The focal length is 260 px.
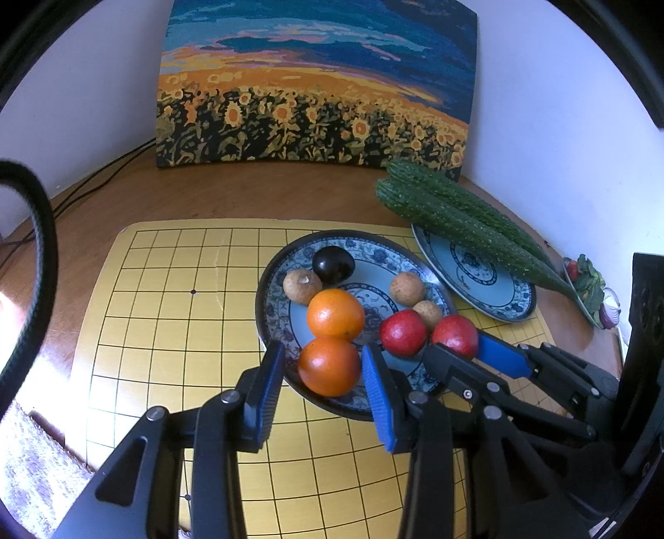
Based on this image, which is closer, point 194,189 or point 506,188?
point 194,189

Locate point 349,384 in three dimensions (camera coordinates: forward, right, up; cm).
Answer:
(11.9, 1.4, -5.0)

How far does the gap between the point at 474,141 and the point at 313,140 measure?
13.90 inches

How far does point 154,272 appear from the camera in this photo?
166mm

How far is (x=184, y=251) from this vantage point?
0.603 feet

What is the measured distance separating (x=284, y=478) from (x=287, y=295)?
11.1 cm

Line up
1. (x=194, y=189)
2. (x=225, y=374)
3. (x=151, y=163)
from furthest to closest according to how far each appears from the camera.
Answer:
(x=151, y=163) > (x=194, y=189) > (x=225, y=374)

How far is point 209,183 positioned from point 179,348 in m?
0.20

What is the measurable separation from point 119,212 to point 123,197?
30 mm

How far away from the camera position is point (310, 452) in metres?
0.12

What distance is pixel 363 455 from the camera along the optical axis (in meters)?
0.12

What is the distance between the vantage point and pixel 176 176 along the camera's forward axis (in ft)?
0.83

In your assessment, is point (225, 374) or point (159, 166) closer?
point (225, 374)

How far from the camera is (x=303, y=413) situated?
13.1cm

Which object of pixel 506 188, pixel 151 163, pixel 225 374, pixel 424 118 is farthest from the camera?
pixel 506 188

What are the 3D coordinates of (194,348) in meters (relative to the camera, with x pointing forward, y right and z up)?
(0.140, -0.078, -0.041)

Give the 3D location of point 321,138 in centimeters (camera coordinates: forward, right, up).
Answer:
(30.3, 0.0, 19.4)

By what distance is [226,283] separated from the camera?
17.4 centimetres

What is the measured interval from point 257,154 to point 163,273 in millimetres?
205

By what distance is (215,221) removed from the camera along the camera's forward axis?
210 mm

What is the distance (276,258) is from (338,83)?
0.880ft

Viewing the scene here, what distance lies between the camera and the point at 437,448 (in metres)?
0.05

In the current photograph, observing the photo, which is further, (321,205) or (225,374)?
(321,205)
